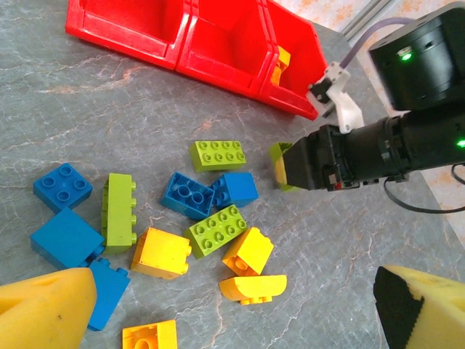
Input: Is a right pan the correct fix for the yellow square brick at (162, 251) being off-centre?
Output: no
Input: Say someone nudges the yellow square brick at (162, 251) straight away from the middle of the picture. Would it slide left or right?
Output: left
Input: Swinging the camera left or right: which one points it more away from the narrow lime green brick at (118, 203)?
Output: right
